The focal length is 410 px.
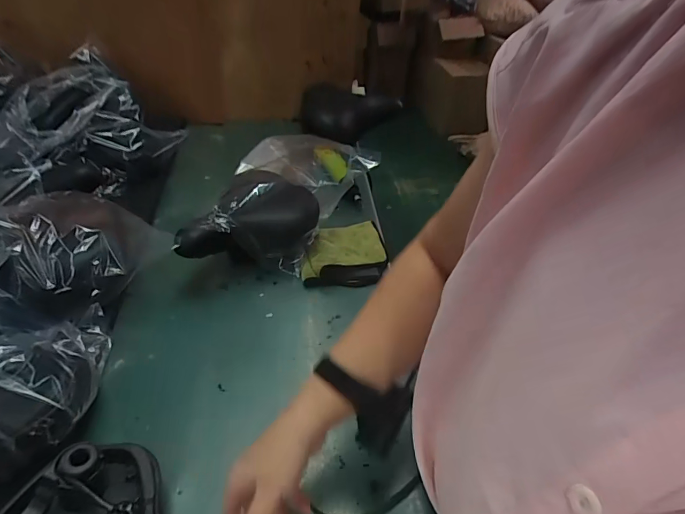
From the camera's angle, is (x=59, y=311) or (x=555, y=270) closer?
(x=555, y=270)

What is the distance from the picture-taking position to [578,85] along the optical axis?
0.191 meters

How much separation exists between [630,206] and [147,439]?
0.538 metres

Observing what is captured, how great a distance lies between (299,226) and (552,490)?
57.0 centimetres

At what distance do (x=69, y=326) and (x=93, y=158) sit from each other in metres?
0.380

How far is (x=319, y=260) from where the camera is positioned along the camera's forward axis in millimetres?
696

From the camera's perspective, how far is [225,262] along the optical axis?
2.278ft

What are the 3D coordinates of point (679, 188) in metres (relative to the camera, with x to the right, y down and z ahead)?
(0.131, -0.027, 0.159)

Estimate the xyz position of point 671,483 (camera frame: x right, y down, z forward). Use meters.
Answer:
(0.115, 0.080, 0.143)

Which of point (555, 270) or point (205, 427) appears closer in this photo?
point (555, 270)

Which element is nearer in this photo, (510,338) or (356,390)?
(510,338)

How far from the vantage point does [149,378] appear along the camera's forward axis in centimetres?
55.7

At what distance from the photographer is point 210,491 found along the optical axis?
0.469 meters

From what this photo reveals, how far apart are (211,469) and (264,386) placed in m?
0.116

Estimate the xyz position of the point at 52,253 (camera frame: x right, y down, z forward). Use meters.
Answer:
(-0.376, -0.005, 0.528)

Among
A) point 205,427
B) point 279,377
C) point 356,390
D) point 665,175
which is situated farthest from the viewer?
point 279,377

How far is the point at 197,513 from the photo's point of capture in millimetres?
453

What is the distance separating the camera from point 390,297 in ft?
1.244

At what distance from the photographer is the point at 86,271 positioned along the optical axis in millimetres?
554

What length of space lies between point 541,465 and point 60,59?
3.727 feet

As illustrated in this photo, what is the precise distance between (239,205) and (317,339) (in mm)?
232

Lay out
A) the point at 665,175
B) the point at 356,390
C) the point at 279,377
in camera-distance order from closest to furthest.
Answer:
the point at 665,175 → the point at 356,390 → the point at 279,377

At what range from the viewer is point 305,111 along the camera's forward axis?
106.1 cm
